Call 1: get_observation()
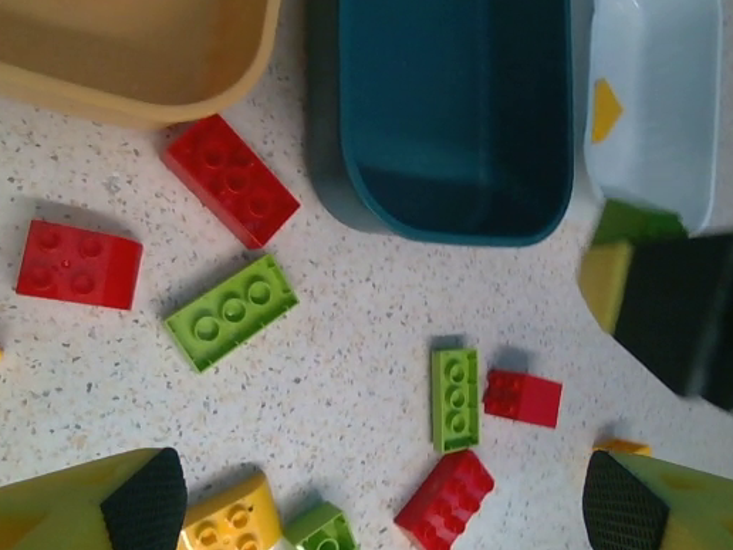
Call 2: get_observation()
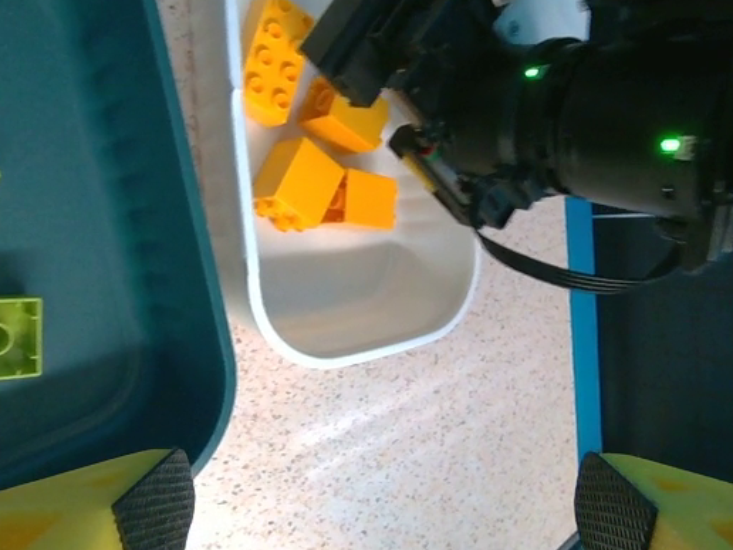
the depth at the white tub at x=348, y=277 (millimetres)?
About 358 millimeters.
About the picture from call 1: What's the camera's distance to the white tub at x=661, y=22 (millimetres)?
I'd say 478 millimeters.
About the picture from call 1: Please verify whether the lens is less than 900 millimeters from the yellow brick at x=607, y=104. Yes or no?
Yes.
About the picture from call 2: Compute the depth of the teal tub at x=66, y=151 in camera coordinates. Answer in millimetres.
247 millimeters or so.
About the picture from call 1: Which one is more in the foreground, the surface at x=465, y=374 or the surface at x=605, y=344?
It's the surface at x=465, y=374.
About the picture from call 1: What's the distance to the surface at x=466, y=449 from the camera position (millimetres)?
About 355 millimeters.
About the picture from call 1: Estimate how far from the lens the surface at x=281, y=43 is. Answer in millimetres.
About 311 millimeters from the camera.
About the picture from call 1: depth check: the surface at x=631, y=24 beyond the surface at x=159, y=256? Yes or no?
Yes.
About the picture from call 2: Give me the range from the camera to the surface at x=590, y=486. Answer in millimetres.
About 86 millimeters from the camera.
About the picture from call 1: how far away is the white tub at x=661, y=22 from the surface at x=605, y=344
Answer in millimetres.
Best guess: 288 millimeters.
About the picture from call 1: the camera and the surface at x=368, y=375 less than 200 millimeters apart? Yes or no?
No.
